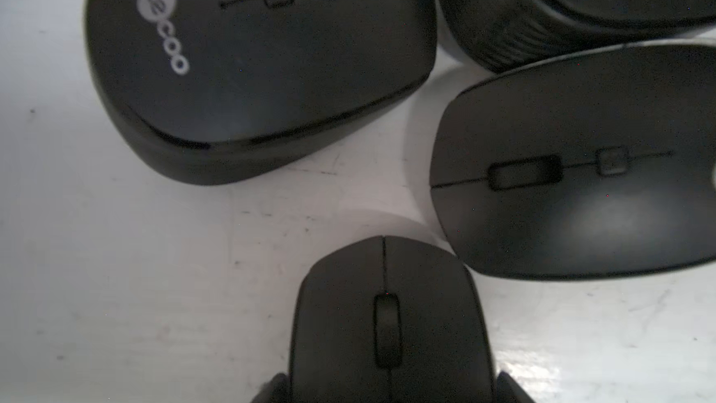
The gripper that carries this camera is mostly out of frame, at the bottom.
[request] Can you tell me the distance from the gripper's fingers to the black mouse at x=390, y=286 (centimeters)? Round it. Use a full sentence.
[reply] The straight-line distance between the gripper tips and the black mouse at x=390, y=286 is 4 centimeters.
